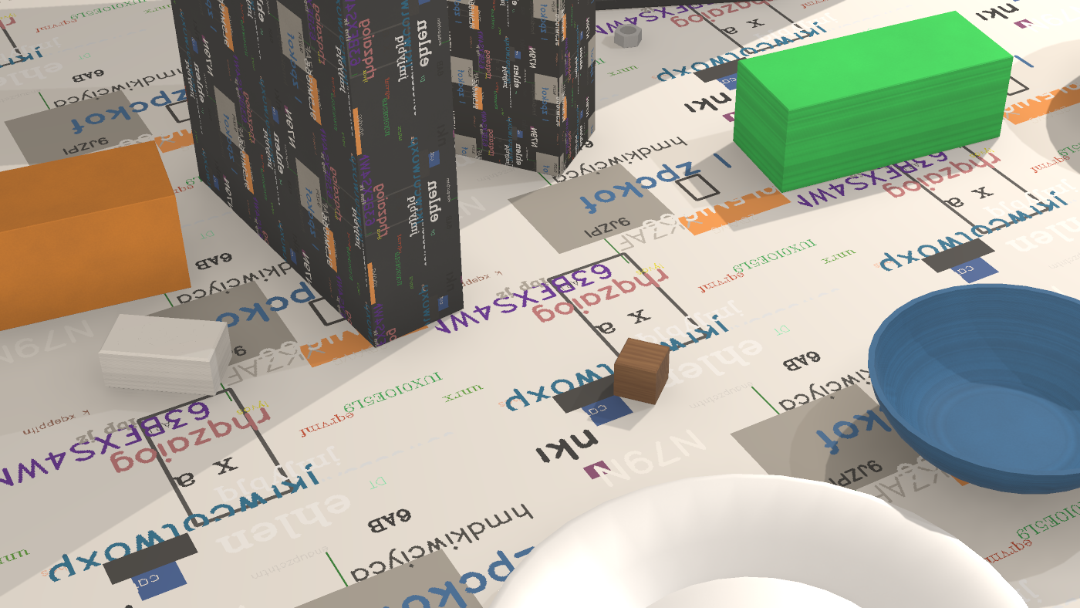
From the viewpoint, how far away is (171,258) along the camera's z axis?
3.039 ft

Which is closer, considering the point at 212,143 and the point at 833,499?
the point at 833,499

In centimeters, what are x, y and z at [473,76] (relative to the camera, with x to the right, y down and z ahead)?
(-3.8, -13.0, 100.2)

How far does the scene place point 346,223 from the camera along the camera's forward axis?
867mm

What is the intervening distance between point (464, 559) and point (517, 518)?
0.111ft

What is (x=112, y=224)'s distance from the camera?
901mm

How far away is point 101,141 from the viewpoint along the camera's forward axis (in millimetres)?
1059

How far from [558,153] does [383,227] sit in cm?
18.1

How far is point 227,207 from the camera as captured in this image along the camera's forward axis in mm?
1001

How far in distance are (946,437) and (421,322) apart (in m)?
0.272

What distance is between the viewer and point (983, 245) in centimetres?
96.1

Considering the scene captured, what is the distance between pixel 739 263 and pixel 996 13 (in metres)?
0.338

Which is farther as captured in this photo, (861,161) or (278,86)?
(861,161)

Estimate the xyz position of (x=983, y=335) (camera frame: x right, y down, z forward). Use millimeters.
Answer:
(220, 16, 870)

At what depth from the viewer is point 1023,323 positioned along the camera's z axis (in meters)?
0.867

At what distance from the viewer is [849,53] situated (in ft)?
3.338

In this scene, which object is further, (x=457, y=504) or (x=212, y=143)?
(x=212, y=143)
